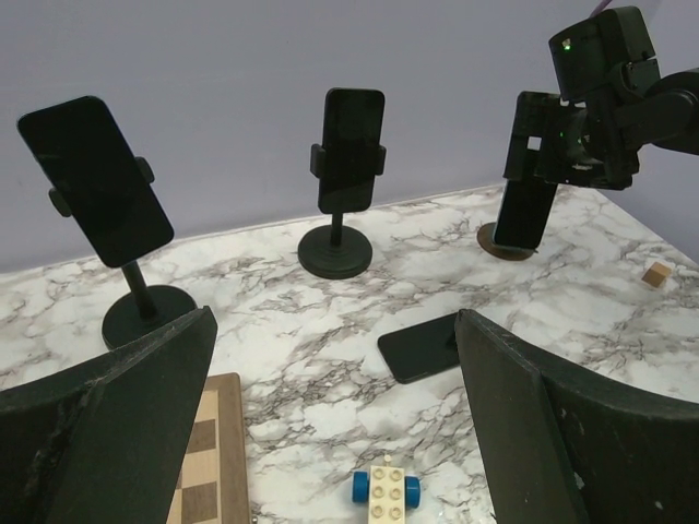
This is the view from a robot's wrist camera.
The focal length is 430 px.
Quick one: depth of the spot at column 487, row 464?
Options: 3.0cm | 5.9cm | 11.7cm
11.7cm
Are the camera and the spot at column 398, row 237 separated by more than 50cm?
Options: No | Yes
Yes
How much distance separates the camera from the spot at column 163, row 193?
Options: 61.1cm | 114.1cm
61.1cm
depth from camera for the spot at column 478, row 153
Options: 147.4cm | 78.0cm
78.0cm
